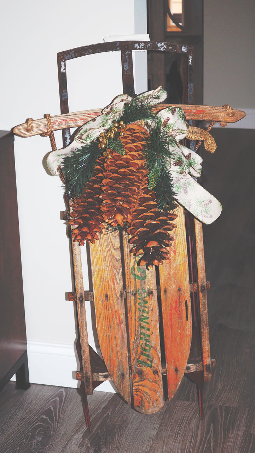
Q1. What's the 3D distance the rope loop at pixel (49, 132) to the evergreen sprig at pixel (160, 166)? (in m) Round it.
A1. Approximately 0.3 m

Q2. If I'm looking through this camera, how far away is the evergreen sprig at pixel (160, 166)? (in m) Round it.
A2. Approximately 1.5 m

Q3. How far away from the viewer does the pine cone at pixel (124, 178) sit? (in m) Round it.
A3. Approximately 1.4 m

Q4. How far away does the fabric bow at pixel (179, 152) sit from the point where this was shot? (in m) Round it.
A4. Approximately 1.5 m

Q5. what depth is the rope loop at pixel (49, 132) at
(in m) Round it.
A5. Approximately 1.6 m

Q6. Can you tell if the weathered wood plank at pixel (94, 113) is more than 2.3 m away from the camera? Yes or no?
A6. No

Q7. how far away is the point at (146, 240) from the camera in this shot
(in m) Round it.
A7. Approximately 1.4 m

